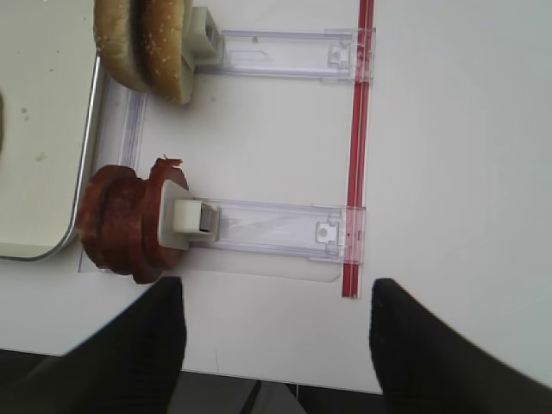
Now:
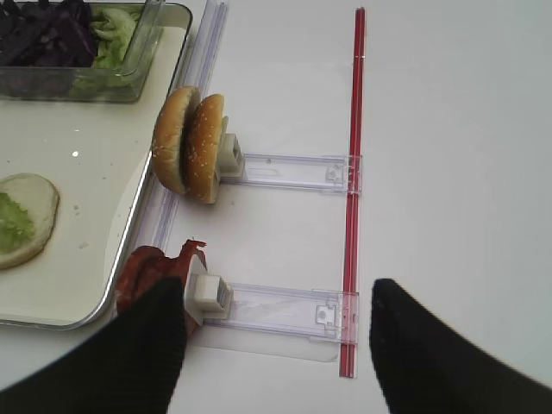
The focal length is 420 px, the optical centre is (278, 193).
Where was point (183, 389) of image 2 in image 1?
hidden
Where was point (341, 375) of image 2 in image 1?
[343, 296]
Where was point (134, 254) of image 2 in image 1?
[93, 181]
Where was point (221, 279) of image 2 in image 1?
[203, 204]
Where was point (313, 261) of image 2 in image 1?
[313, 170]
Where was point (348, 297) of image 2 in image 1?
[352, 212]
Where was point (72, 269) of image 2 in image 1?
[32, 187]
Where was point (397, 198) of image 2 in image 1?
[417, 86]
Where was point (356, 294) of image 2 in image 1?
[363, 209]
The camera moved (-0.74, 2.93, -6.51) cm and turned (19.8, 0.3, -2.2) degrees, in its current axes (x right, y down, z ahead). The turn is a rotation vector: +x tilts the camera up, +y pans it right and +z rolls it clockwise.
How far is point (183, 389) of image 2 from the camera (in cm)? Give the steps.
Match in image 1: hidden, so can't triangulate
Depth ~ 30.6 cm
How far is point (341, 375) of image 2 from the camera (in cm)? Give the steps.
Match in image 1: (343, 296)
Lens distortion: small
Corrected for the turn = (343, 296) rotated by (-19.8, -0.3, 2.2) degrees = (344, 475)
Shift in y = 475 - 375 = 100 px
Pixels from centre = 475 - 193 = 282 px
Depth = (focal length * move down - pixels from centre * move ahead) / shift = (420 * 2.93 - 282 * (-6.51)) / 100 = (1230.6 - (-1835.82)) / 100 = 3066.42 / 100 = 30.7 cm
